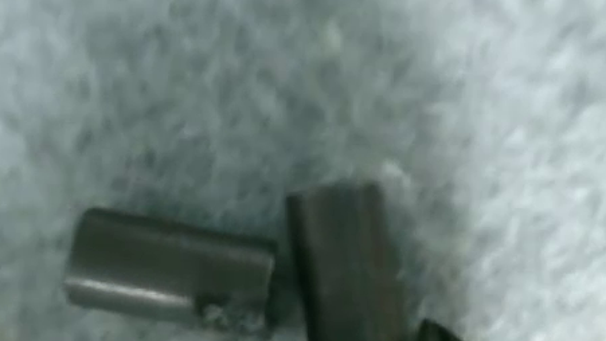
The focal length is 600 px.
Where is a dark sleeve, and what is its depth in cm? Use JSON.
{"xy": [344, 277], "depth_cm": 10.5}
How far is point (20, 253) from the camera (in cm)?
10.9
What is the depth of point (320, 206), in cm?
10.6
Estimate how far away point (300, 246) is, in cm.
10.8
